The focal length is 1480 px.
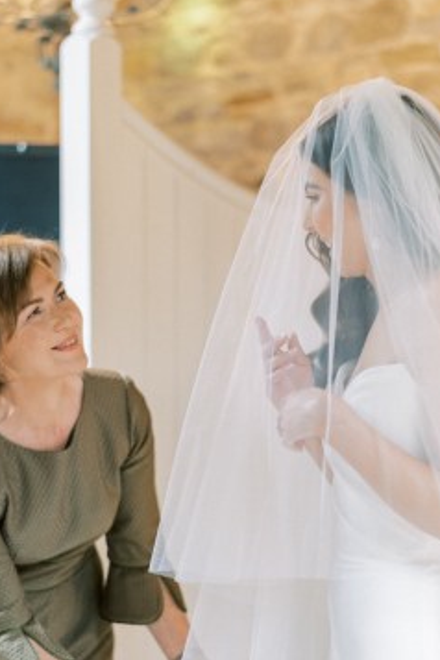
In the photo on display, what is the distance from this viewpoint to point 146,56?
6.31m

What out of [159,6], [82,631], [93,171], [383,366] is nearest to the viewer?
[383,366]

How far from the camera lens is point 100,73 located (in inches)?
119

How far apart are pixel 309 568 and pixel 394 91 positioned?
0.70m

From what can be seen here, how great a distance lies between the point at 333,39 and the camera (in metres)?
5.49

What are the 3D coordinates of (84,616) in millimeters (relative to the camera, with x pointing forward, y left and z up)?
(2545, 236, -497)

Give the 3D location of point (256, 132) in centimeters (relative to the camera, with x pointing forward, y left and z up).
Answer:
(582, -14, 77)

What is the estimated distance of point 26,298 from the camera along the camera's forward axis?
2.35 metres

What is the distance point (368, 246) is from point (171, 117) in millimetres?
4241

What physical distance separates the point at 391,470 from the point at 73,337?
0.60 meters

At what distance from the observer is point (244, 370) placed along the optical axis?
2.23 metres

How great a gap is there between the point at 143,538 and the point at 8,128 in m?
3.94

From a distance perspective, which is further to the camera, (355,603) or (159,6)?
(159,6)

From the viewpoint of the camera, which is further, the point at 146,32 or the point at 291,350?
the point at 146,32

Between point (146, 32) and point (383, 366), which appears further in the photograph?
point (146, 32)

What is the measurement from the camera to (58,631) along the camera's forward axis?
2.48 m

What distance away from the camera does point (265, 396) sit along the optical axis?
222 centimetres

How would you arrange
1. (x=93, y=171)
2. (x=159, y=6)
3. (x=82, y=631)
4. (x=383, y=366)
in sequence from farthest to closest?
(x=159, y=6) > (x=93, y=171) > (x=82, y=631) > (x=383, y=366)

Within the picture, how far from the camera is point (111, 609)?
2.56m

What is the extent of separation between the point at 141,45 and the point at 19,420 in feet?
13.7

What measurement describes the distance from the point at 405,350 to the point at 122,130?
122 centimetres

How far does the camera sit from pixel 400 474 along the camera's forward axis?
2025 mm

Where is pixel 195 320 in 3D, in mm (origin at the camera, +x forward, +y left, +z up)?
(3235, 54, 20)
